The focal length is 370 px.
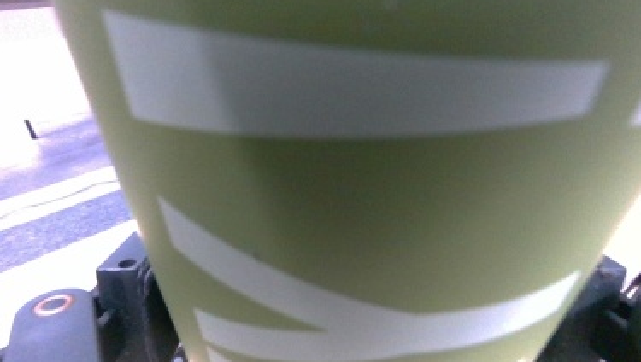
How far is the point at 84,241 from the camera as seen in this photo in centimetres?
30.3

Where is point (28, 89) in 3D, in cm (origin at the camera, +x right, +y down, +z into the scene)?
(-93.0, -29.1, 114.6)

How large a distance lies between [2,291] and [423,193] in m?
0.338

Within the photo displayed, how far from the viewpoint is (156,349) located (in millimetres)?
72

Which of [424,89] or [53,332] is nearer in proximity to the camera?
[424,89]

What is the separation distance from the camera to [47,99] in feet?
3.901

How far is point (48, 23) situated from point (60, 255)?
45.73 inches

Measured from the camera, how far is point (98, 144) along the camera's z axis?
70.77 inches

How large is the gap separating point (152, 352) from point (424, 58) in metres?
0.072

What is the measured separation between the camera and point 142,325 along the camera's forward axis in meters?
0.068

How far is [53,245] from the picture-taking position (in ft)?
4.084

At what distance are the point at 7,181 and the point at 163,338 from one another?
1.932m

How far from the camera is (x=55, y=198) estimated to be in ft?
4.745

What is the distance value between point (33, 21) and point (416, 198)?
4.738ft

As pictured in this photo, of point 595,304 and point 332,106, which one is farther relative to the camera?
point 595,304

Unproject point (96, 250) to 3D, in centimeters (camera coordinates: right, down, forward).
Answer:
(-18.4, 5.7, 29.5)

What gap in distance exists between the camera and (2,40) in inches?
41.62

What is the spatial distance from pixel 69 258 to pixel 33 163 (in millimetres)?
1744

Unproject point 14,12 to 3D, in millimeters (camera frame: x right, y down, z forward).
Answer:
(-887, -489, 1050)

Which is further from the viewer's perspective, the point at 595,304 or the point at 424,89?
the point at 595,304

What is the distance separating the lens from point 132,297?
6.6 centimetres
